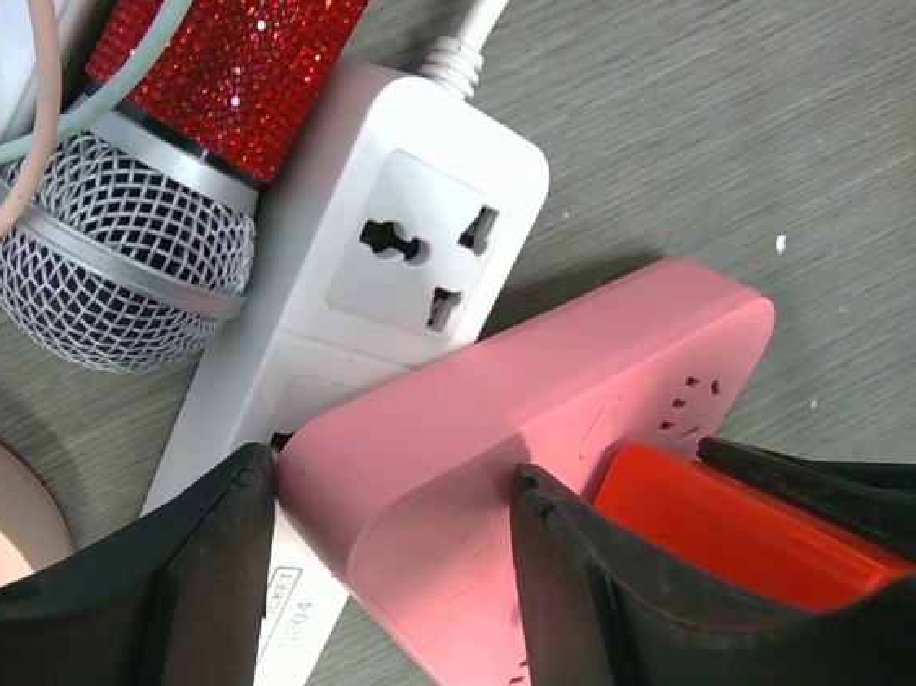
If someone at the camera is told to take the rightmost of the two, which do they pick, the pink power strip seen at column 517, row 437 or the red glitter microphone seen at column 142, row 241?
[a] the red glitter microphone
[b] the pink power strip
b
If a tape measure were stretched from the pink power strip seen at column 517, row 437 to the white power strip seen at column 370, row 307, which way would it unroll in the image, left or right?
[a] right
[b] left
b
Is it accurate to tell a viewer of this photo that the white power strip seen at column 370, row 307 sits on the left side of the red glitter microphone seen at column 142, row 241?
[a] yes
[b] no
b
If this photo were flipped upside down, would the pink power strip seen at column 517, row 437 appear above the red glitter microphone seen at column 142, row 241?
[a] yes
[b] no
a
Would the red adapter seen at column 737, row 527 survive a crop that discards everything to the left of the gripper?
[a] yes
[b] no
a
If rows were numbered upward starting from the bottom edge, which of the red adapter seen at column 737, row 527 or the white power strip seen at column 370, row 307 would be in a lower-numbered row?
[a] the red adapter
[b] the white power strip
a
